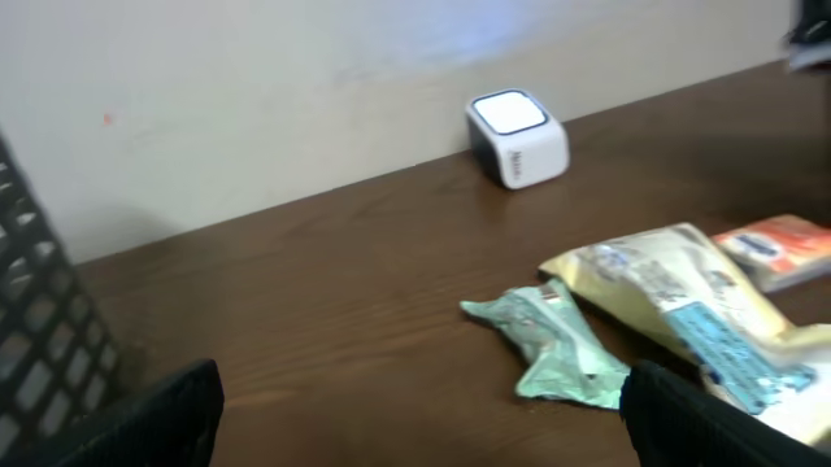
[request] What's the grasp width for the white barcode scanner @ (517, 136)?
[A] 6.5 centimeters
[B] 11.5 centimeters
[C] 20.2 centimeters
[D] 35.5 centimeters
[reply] [B] 11.5 centimeters
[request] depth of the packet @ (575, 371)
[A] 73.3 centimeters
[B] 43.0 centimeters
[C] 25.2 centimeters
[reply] [C] 25.2 centimeters
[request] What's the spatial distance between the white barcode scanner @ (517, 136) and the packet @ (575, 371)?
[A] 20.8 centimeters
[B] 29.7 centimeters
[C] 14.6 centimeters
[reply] [B] 29.7 centimeters
